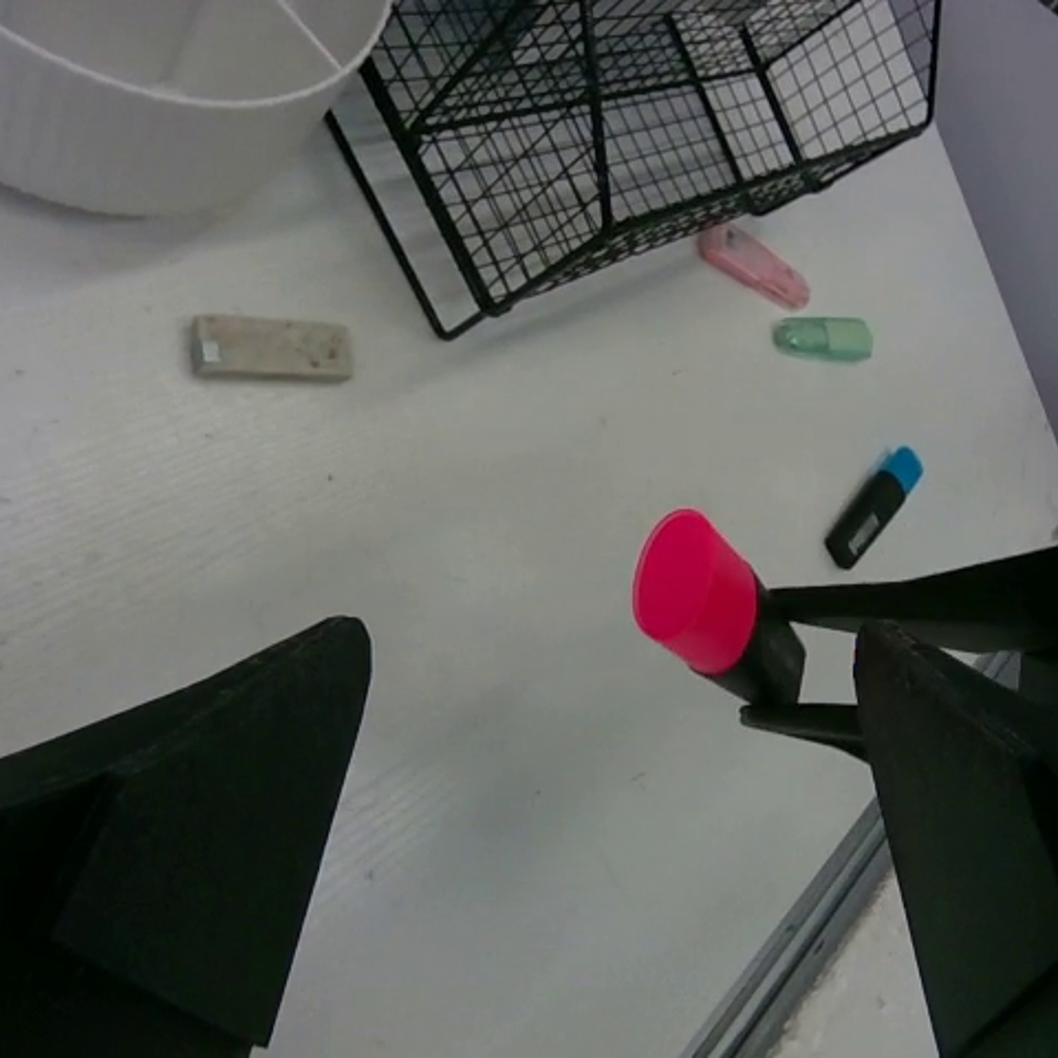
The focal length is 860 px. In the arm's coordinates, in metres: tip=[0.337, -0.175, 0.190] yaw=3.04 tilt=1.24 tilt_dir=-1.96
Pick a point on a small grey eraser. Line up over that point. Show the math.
Small grey eraser: pixel (232, 347)
Going straight down, the gripper lands at: (262, 696)
Error right in the image ≈ -0.027 m
Error up in the image ≈ 0.118 m
Image right, in the arm's axes = (cos(yaw), sin(yaw)) = (cos(3.04), sin(3.04)) = (-0.995, 0.101)
Image up, in the arm's axes = (-sin(yaw), cos(yaw)) = (-0.101, -0.995)
Move = error right × image right + error up × image up = -0.027 × (-0.995, 0.101) + 0.118 × (-0.101, -0.995) = (0.015, -0.120) m
Target = tip + move = (0.337, -0.175) + (0.015, -0.120) = (0.352, -0.295) m
Length of the move = √(0.015² + (-0.120)²) = 0.121 m
Lined up before moving (within 0.02 m)? 0.121 ≥ 0.02, so no
